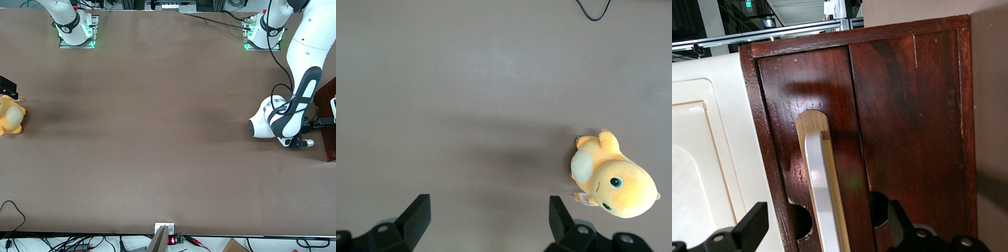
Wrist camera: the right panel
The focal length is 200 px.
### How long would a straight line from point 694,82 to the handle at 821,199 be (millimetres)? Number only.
150

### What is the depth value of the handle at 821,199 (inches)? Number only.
6.6

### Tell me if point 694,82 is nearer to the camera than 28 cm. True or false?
true

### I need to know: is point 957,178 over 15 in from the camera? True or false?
false

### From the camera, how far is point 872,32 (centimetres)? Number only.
17.5

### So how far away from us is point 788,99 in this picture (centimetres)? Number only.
18.3

